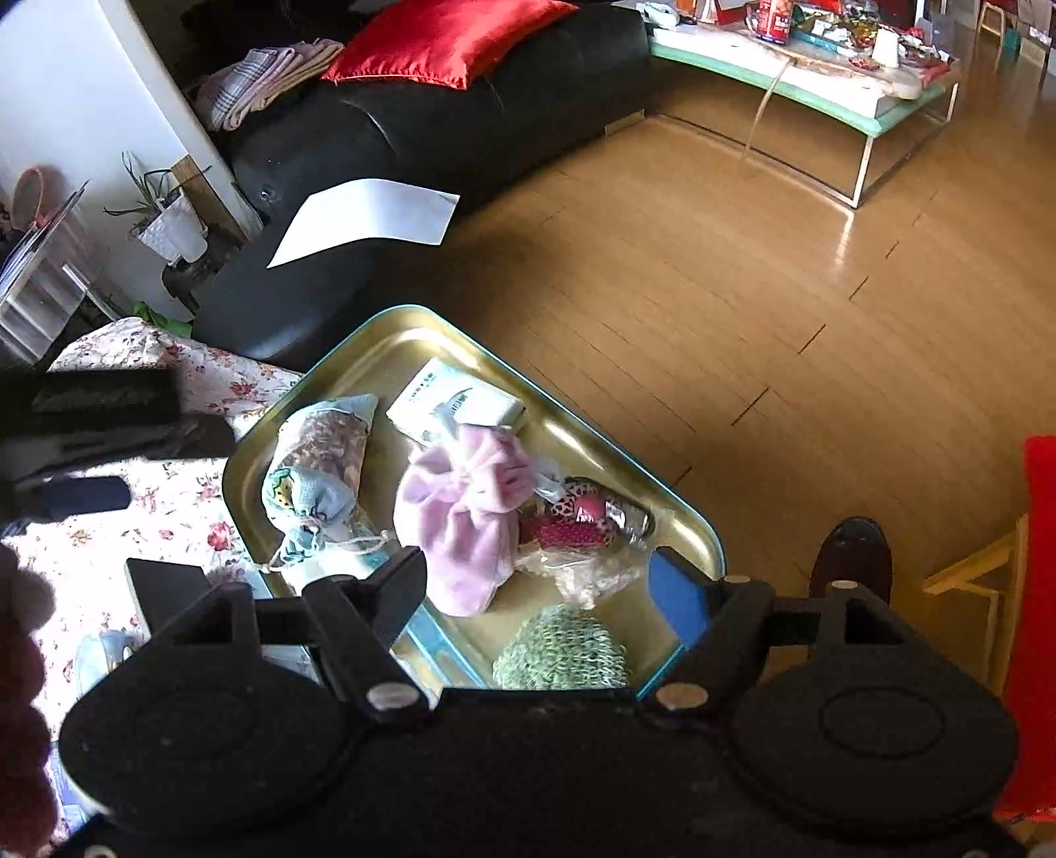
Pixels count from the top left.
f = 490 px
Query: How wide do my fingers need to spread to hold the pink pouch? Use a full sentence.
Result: The breadth of the pink pouch is about 5.8 centimeters.
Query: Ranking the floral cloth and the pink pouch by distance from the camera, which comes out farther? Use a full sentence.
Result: Between the floral cloth and the pink pouch, the one lying at greater depth is the floral cloth.
